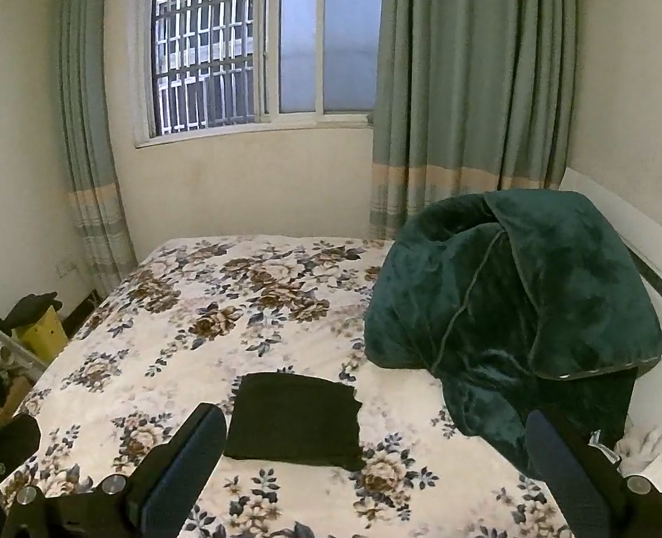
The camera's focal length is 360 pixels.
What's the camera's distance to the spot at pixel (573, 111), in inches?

48.4 in

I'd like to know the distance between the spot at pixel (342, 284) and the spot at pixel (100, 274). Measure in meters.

1.637 m

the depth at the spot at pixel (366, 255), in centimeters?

138.1 cm

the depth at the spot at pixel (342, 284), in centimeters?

122.0 cm

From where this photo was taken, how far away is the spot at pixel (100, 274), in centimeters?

190.1 cm

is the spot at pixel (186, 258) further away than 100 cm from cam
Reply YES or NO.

YES

